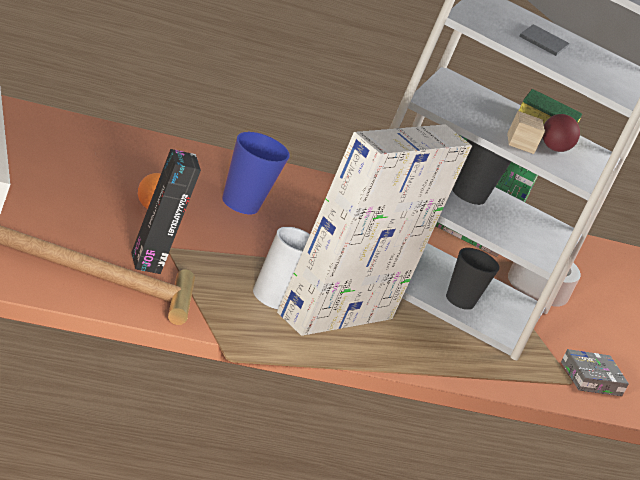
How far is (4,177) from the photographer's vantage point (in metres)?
2.541

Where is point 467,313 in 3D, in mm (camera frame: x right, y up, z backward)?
(227, -113, -3052)

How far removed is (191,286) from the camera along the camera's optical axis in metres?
2.796

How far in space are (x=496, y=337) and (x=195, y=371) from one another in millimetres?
1463

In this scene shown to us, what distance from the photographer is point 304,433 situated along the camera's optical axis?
14.175 ft

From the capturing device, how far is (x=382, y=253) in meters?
2.847

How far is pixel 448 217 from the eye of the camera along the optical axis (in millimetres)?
2976

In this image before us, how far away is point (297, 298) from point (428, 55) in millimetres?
403

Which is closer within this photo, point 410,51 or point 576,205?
point 576,205

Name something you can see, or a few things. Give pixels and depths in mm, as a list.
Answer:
- mug [280, 265]: 2844 mm
- ball [561, 133]: 2927 mm

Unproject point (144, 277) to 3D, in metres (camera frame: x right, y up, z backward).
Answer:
(-0.245, -0.052, -2.766)

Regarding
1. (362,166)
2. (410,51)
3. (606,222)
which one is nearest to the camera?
(362,166)

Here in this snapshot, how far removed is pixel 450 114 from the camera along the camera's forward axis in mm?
2937

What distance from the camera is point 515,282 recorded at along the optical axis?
10.543 ft

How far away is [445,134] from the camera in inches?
111.43

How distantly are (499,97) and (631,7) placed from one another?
0.356 metres

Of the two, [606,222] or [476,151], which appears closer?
[476,151]

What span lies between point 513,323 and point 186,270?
0.561 m
